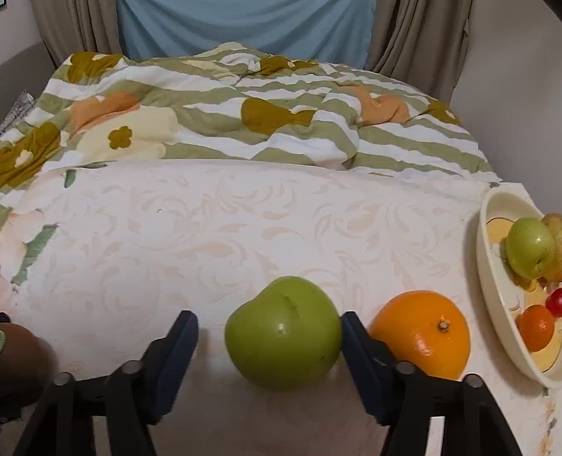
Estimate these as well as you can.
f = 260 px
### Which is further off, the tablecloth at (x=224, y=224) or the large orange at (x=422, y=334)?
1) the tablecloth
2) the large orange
1

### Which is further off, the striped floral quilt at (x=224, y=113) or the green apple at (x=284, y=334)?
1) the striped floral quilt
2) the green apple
1

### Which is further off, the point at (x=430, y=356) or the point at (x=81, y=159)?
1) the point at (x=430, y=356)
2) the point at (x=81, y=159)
2

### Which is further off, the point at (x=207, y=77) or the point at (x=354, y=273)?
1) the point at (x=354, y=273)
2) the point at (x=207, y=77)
2

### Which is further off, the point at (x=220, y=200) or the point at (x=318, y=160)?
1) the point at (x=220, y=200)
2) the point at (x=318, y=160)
2

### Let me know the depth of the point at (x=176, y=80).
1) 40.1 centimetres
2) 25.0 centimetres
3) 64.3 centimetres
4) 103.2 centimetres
3

